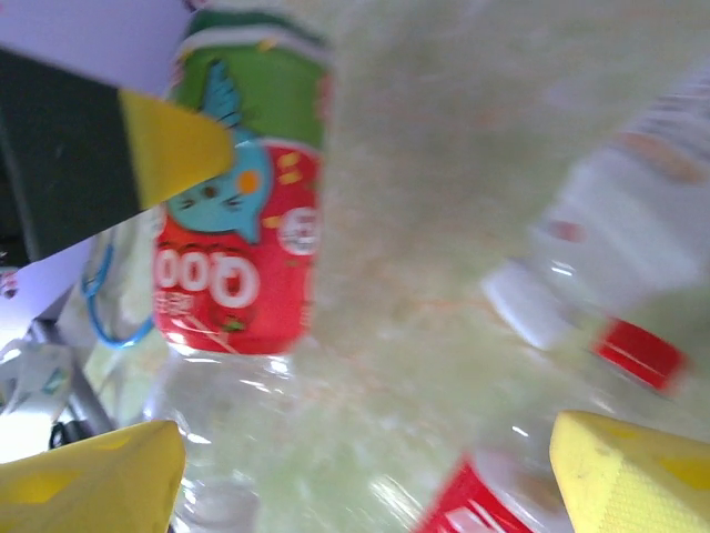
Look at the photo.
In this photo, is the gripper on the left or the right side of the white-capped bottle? left
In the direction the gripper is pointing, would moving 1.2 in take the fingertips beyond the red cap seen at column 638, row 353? no
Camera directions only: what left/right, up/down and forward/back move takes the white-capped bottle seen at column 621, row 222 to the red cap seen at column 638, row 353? right by 0.4 in, down by 1.9 in, forward by 0.2 in
